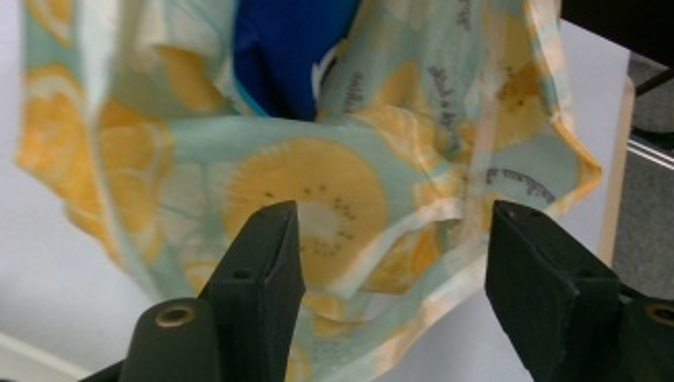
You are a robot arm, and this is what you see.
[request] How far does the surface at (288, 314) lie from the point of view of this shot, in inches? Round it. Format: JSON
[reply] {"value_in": 3}
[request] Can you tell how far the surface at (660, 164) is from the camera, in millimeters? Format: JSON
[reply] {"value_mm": 1274}
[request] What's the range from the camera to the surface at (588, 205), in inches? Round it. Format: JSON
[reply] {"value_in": 13}
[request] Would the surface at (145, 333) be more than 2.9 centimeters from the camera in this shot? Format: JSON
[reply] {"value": true}
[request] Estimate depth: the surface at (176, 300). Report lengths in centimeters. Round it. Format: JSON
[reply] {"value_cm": 7}
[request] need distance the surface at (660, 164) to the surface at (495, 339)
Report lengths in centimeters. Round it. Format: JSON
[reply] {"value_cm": 131}
